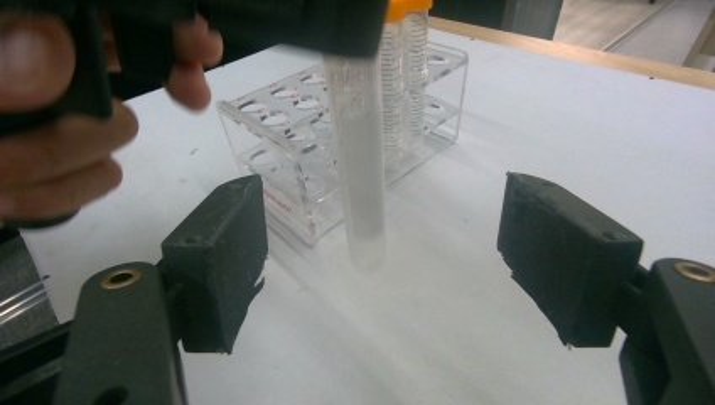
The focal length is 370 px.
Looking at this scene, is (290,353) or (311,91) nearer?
(290,353)

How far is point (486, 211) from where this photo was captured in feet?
0.80

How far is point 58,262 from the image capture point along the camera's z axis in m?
0.24

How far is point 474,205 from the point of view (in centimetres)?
24.8

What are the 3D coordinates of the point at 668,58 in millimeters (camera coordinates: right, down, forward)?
(1670, -773, 1953)

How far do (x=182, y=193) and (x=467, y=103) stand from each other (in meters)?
0.26

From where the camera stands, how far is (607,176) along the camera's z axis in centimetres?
26.0

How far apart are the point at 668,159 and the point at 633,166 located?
0.093 feet

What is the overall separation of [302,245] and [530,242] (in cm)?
16.6

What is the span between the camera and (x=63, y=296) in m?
0.22

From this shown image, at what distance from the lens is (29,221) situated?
0.416ft

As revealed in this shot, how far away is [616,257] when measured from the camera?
0.228 ft

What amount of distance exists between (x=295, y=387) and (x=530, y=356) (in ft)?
0.36

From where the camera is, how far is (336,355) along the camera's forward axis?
0.18 m

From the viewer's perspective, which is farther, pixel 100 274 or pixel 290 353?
pixel 290 353

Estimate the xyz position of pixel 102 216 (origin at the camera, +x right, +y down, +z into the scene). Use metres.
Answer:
(-0.187, 0.011, 0.267)

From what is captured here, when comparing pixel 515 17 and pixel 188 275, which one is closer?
pixel 188 275
